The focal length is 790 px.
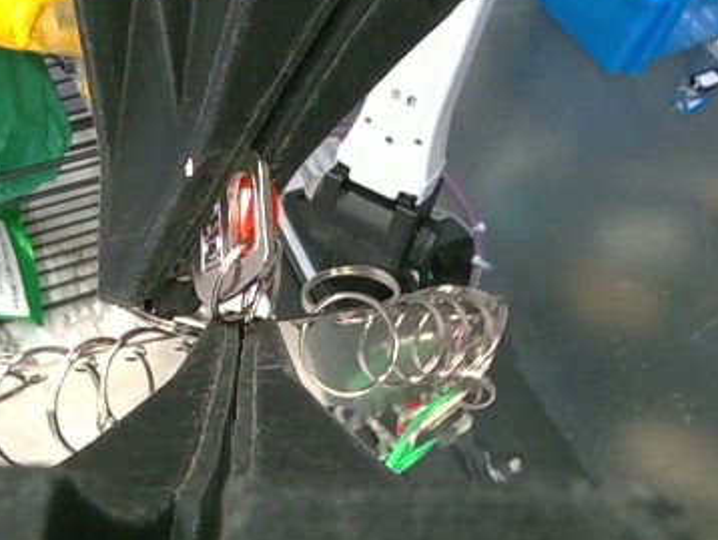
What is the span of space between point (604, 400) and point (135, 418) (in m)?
0.58

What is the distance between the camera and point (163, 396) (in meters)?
0.10

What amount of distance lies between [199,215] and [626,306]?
1.956ft

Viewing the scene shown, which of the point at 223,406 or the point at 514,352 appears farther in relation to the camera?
the point at 514,352

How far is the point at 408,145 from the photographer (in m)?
0.49

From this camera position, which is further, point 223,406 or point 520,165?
point 520,165

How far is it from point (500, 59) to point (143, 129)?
0.72 m

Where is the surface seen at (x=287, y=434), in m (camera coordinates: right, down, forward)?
(-0.008, 0.019, 0.090)

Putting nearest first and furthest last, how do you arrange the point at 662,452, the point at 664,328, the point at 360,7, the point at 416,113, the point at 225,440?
1. the point at 225,440
2. the point at 360,7
3. the point at 416,113
4. the point at 662,452
5. the point at 664,328

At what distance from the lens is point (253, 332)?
5.28 inches

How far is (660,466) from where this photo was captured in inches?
23.76

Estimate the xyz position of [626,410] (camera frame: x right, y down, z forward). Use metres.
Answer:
(0.202, 0.106, 0.625)

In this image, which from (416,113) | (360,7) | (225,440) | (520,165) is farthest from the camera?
(520,165)

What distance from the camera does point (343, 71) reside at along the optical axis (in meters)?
0.13

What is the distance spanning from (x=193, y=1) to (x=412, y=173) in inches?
14.41

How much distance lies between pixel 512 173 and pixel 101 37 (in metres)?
0.62

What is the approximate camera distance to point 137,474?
7.6cm

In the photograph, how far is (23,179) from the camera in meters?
0.48

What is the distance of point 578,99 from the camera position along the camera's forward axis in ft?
2.60

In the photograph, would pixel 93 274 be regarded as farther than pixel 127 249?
Yes

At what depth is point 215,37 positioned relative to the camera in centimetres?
12.8

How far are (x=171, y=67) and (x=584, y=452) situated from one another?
53.7cm

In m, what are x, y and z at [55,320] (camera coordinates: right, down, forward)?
(-0.240, 0.040, 0.600)
